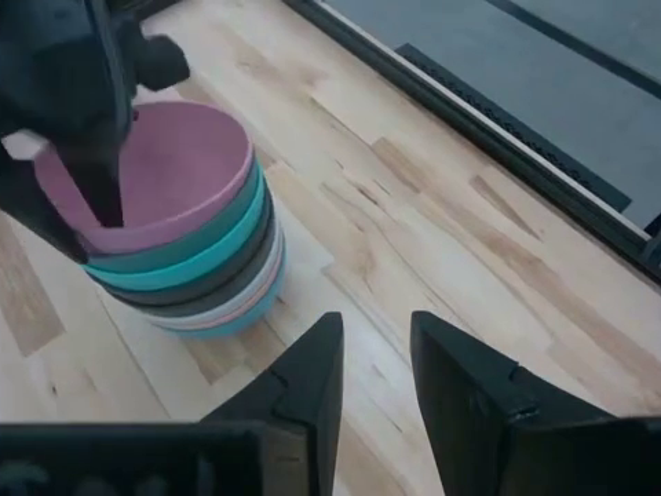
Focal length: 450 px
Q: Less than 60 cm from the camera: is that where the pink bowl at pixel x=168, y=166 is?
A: Yes.
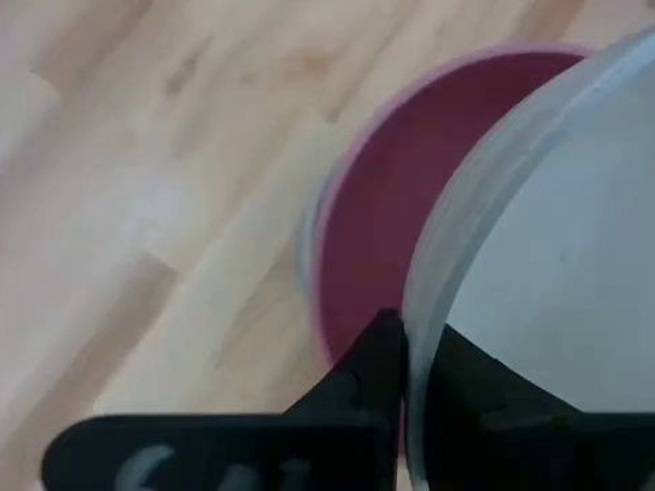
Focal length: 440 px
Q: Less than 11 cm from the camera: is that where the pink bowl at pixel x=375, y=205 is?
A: No.
